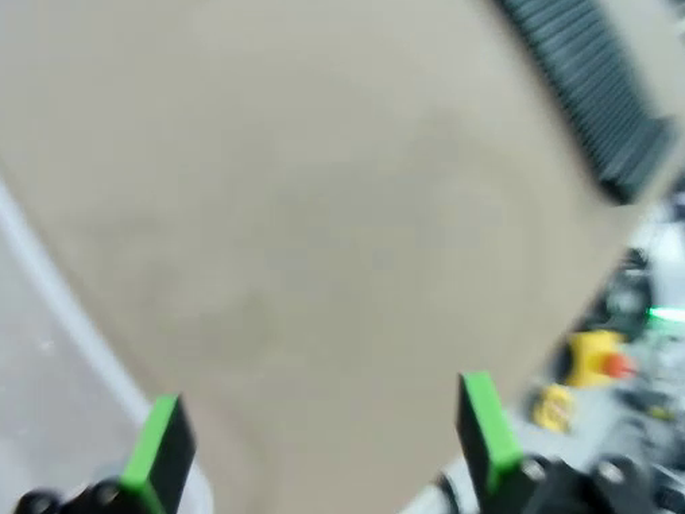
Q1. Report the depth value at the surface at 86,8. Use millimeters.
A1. 327 millimeters.

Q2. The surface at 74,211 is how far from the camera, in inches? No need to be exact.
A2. 13 inches.

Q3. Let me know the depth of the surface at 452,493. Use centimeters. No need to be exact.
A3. 60 centimeters.

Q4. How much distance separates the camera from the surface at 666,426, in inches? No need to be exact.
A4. 32 inches.

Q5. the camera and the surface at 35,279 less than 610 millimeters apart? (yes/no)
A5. Yes.

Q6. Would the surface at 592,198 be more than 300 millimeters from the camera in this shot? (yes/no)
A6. Yes.

